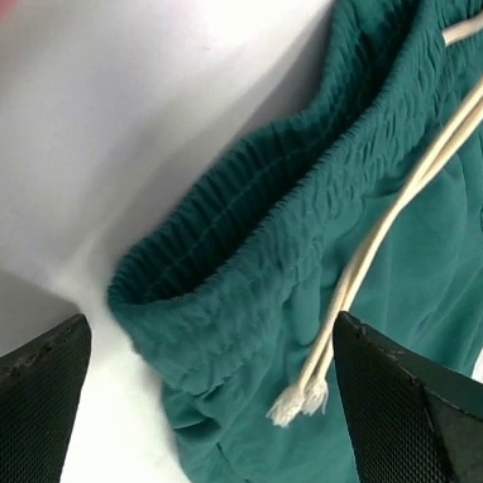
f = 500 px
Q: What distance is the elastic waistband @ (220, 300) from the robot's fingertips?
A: 0.4 in.
